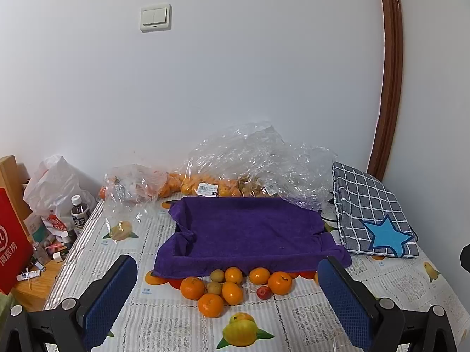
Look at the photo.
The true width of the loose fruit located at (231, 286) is 1.4 inches.
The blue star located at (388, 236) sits 17.1 inches from the camera.
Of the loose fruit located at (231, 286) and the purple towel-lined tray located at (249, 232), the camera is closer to the loose fruit.
